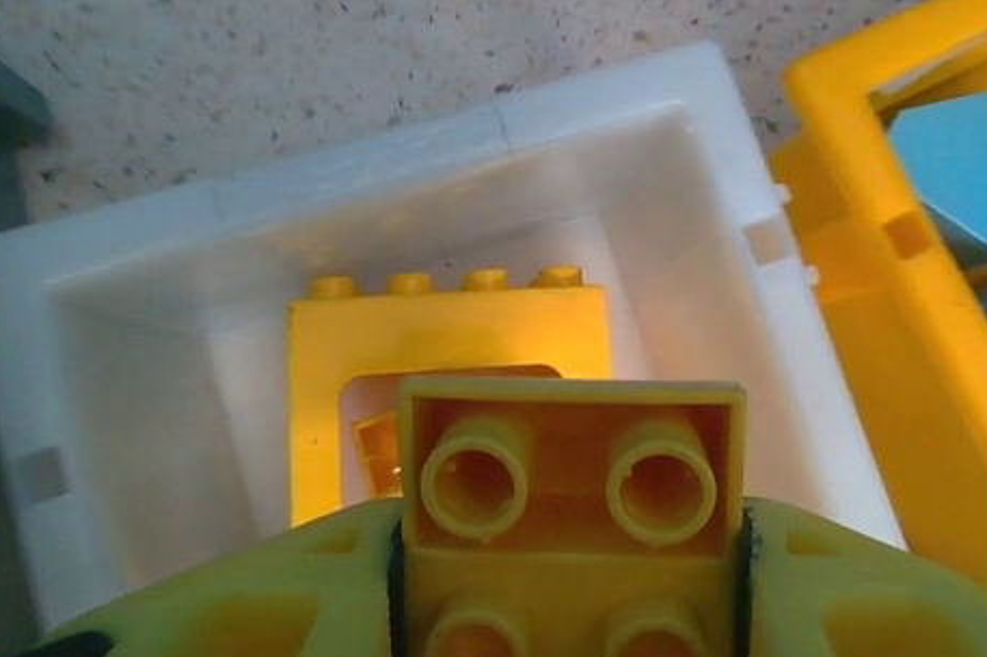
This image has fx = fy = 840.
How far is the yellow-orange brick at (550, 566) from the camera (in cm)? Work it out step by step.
True span: about 2.9 cm
Opposite edges: (407, 566), (735, 566)
Apparent span = 735 - 407 = 328 px
Distance = focal length * true span / apparent span = 840 * 2.9 / 328 = 7.4 cm
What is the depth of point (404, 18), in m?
0.22
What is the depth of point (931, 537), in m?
0.16
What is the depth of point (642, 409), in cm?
7.7
